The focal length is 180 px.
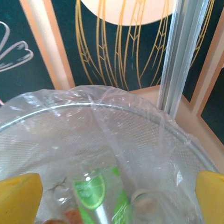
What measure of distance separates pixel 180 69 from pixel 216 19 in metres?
0.123

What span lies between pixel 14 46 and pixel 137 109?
0.820 ft

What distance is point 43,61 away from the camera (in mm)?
345

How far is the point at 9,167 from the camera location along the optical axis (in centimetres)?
21.0

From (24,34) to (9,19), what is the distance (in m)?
0.028

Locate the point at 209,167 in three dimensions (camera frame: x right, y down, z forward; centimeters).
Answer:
(8.4, 4.8, 15.6)

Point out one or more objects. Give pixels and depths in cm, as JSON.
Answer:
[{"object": "bin", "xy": [35, 154], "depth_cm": 23.1}]

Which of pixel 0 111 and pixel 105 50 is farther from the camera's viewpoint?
pixel 105 50

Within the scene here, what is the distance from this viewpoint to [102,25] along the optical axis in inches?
12.81

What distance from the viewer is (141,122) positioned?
7.62 inches

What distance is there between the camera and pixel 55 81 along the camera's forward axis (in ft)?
1.256

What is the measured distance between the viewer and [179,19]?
1.116 ft

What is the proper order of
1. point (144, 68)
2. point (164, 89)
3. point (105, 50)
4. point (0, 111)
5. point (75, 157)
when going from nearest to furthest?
point (0, 111)
point (75, 157)
point (105, 50)
point (144, 68)
point (164, 89)

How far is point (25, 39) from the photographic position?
30.9 centimetres

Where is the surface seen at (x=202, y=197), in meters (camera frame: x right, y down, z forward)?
(0.043, 0.041, 0.086)

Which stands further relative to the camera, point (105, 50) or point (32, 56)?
point (105, 50)

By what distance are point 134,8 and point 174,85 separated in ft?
0.660

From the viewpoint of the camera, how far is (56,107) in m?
0.205
